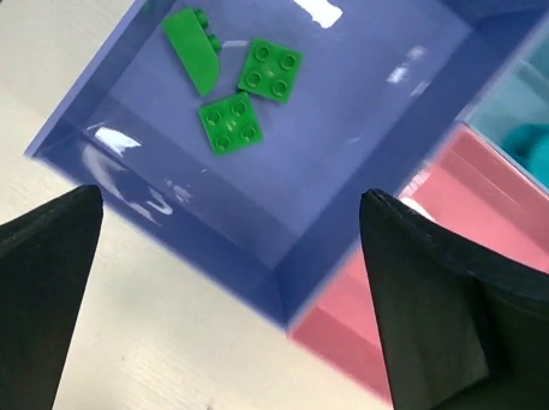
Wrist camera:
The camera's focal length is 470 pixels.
* **blue tray position in the image:** (369,30)
